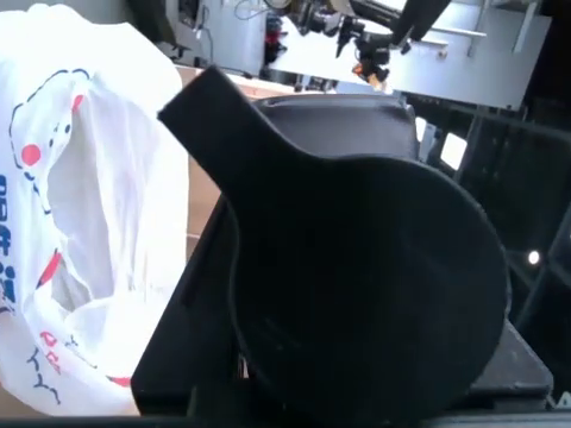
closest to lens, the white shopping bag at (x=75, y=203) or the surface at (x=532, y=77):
The white shopping bag at (x=75, y=203).
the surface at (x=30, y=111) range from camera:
24.3 centimeters.
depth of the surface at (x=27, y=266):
25.8 centimeters.
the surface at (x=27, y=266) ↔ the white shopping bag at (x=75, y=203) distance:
14.4 centimeters.
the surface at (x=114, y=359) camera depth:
37.8 centimeters.
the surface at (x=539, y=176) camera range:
356.6 centimeters.
